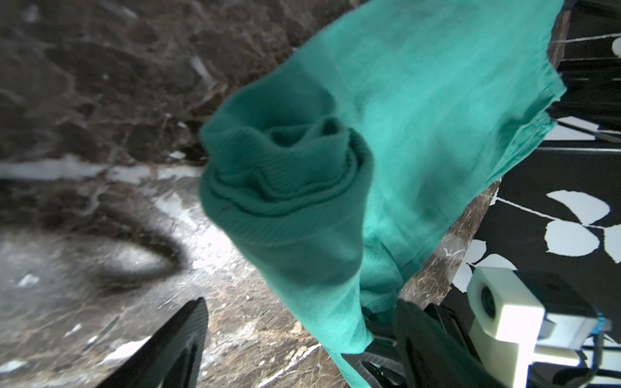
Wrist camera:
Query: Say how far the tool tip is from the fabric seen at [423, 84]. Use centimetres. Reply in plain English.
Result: Straight-line range from the fingertips to the fabric seen at [423, 84]: 13.2 cm.
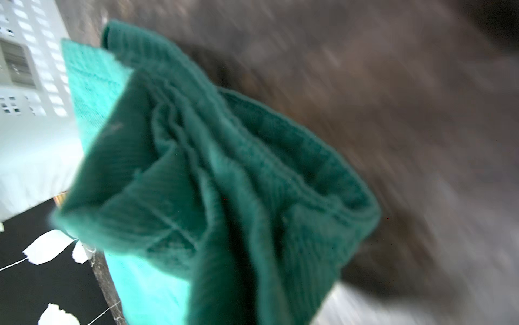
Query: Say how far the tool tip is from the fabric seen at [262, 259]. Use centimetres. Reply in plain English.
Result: Straight-line range from the fingertips to the fabric seen at [262, 259]: 4.0 cm.
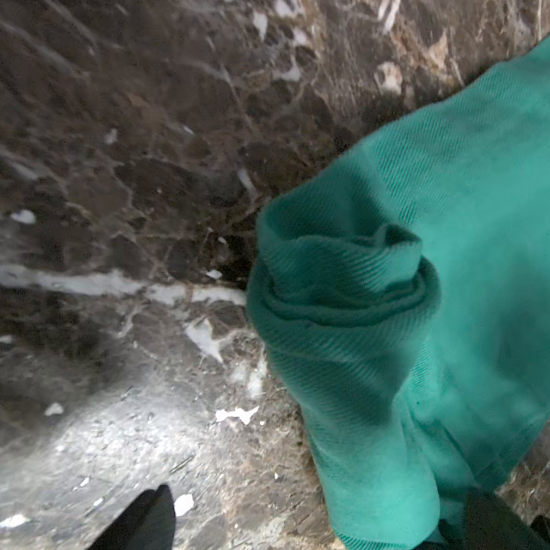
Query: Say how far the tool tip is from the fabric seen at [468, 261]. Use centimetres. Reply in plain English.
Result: Straight-line range from the fingertips to the fabric seen at [468, 261]: 14.4 cm.
